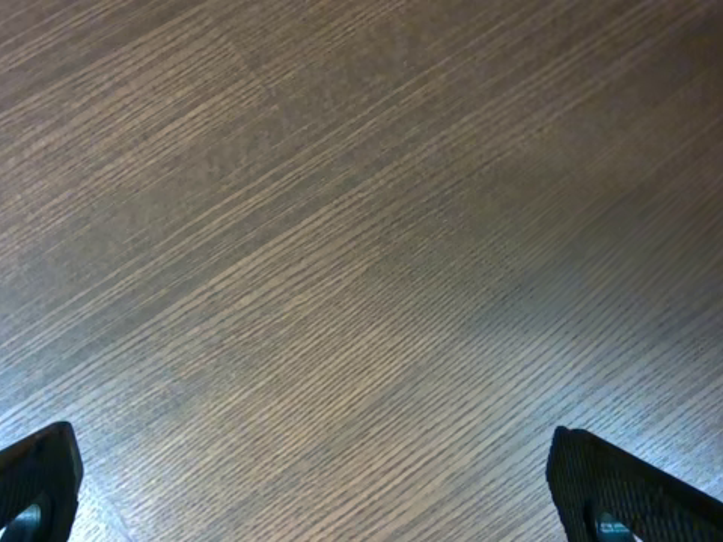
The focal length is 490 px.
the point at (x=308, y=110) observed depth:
0.24 meters
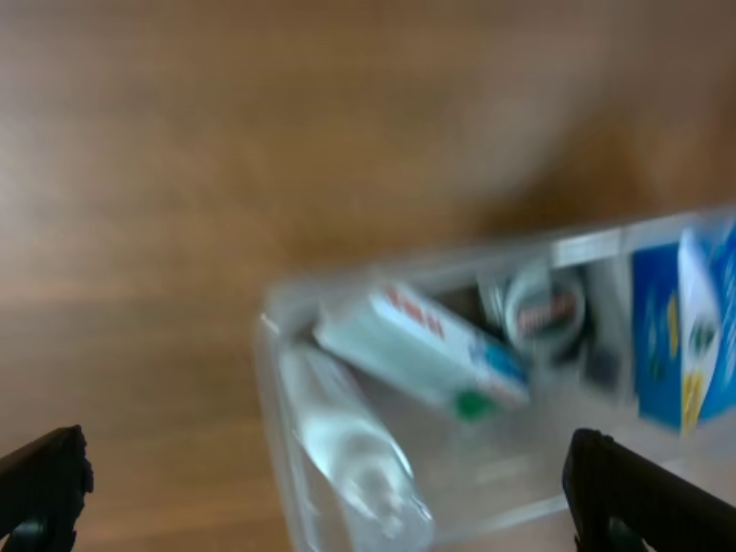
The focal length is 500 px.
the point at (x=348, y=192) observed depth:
0.29 meters
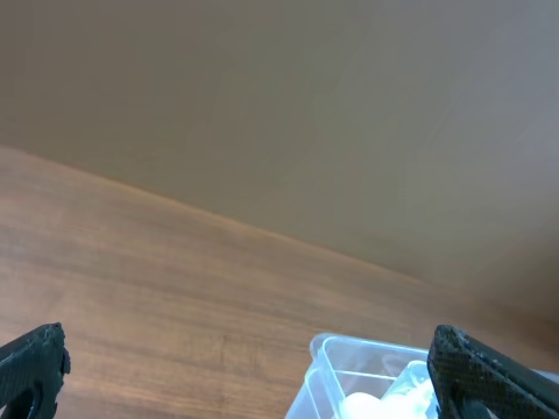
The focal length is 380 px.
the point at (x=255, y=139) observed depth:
0.58 meters
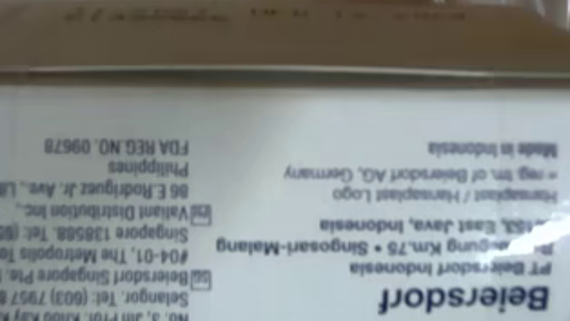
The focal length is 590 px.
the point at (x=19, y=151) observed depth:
0.06 meters
